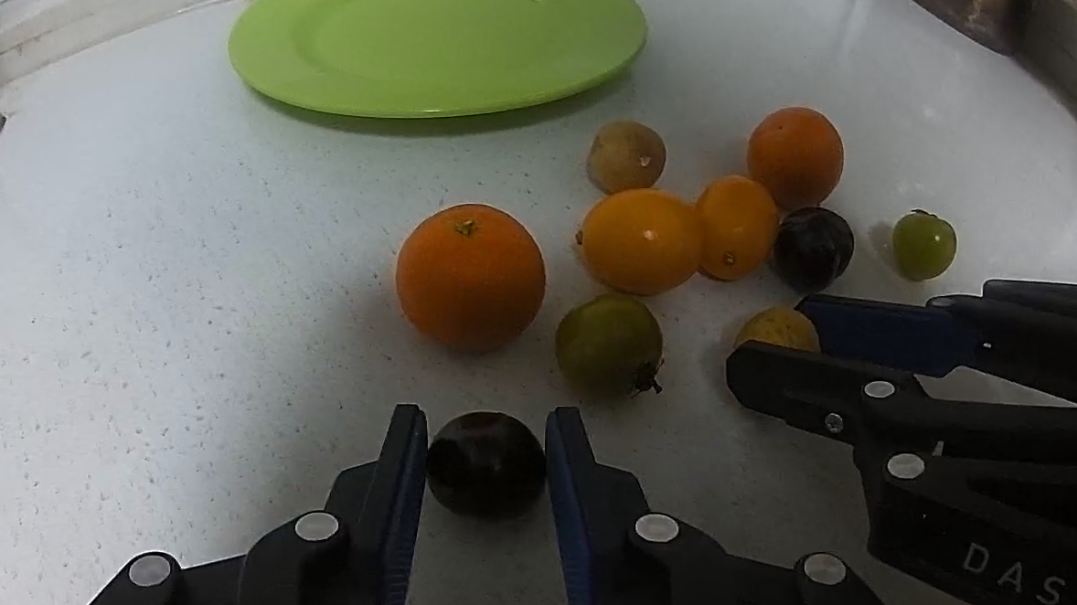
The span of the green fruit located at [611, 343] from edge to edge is 28 millimeters.
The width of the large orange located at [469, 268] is 39 millimeters.
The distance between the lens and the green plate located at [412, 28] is 282 millimeters.
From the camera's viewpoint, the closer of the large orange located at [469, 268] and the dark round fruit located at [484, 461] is the dark round fruit.
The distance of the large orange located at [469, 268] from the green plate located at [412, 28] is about 198 millimeters.
